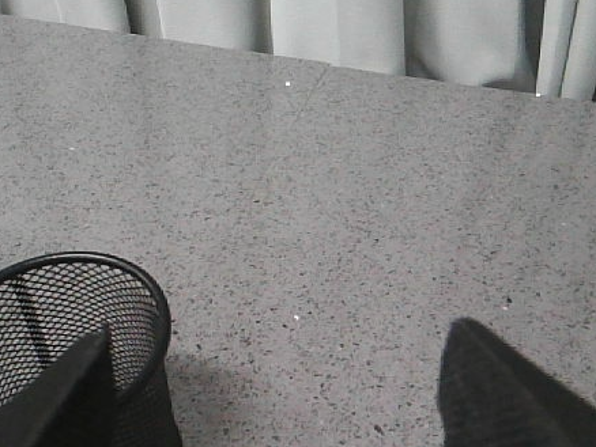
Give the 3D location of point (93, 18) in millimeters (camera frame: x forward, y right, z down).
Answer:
(676, -211, -212)

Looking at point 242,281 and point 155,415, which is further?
point 242,281

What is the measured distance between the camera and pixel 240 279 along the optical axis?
407 mm

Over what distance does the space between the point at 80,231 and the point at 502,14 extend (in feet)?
1.28

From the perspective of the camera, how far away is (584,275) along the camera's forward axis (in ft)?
1.36

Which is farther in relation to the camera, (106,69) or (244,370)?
(106,69)

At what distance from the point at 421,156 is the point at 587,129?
140mm

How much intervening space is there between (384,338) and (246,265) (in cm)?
9.8

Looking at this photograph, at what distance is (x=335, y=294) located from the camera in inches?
15.76

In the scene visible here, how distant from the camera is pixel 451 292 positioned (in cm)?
40.2

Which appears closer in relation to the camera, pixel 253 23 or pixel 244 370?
pixel 244 370

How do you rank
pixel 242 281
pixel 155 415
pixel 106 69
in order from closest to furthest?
pixel 155 415 → pixel 242 281 → pixel 106 69

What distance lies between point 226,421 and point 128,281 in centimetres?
9.7

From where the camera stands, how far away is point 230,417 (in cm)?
33.6

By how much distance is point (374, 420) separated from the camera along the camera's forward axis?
337 mm

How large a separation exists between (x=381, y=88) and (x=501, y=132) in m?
0.11

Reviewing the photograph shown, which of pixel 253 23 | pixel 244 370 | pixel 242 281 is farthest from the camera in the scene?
pixel 253 23

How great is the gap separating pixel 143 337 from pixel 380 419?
0.420 feet

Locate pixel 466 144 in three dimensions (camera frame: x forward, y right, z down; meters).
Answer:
(0.520, 0.130, -0.061)

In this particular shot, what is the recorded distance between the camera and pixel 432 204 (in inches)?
18.27

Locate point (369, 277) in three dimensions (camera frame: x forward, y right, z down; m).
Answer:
(0.410, 0.044, 0.033)

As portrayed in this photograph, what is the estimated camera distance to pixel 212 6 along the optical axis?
2.094 ft

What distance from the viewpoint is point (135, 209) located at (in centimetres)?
45.6
